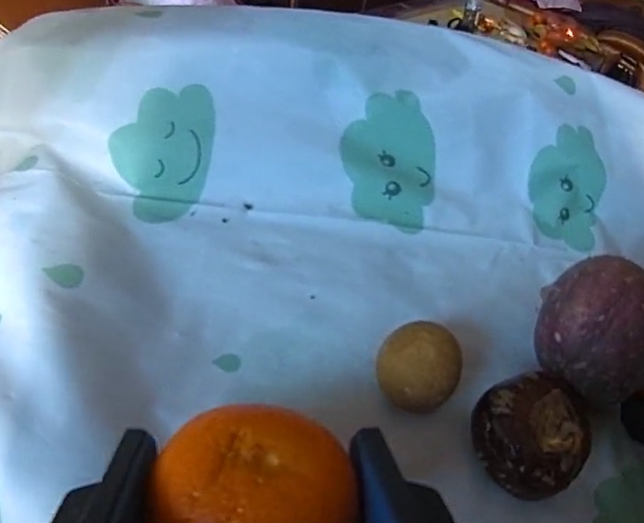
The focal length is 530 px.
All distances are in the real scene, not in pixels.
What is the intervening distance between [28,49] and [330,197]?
15.7cm

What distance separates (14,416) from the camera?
121 mm

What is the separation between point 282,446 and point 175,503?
2.4cm

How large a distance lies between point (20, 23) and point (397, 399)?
0.951 m

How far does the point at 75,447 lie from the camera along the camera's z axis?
4.71 inches

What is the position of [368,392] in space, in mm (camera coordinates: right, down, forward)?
(15, 40, 158)

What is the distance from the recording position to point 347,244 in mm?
208

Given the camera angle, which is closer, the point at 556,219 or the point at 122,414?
the point at 122,414

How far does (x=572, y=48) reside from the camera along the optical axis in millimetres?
1824

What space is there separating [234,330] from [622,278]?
0.127 metres

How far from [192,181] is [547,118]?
169mm

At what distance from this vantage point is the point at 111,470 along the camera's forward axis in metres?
0.090

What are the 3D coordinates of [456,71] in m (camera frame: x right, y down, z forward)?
(0.065, -0.090, 0.230)

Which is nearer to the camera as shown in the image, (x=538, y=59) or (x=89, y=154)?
(x=89, y=154)

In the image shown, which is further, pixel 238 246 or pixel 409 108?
pixel 409 108

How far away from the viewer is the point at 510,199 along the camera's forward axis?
234mm

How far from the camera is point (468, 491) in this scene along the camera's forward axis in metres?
0.137

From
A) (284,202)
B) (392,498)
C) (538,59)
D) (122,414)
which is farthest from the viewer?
(538,59)

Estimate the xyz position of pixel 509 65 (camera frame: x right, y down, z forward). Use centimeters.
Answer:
(9.5, -9.8, 23.6)

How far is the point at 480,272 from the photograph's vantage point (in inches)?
8.21

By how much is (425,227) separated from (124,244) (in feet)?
0.408

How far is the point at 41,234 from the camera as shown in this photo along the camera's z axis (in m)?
0.170

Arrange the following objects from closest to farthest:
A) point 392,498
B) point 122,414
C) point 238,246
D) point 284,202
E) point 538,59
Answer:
point 392,498 → point 122,414 → point 238,246 → point 284,202 → point 538,59
